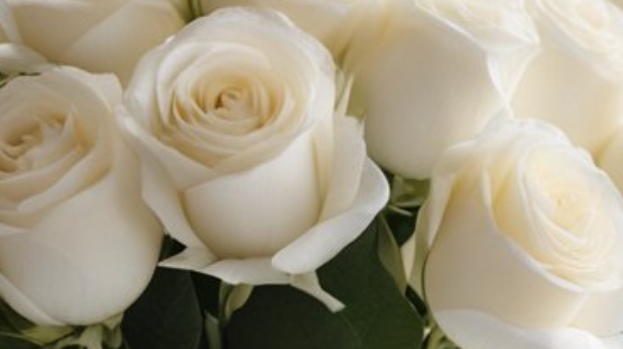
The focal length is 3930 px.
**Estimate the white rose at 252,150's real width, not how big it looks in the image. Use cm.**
7.0

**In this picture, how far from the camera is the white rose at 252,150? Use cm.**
92.5

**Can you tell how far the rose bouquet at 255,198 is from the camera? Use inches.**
36.7

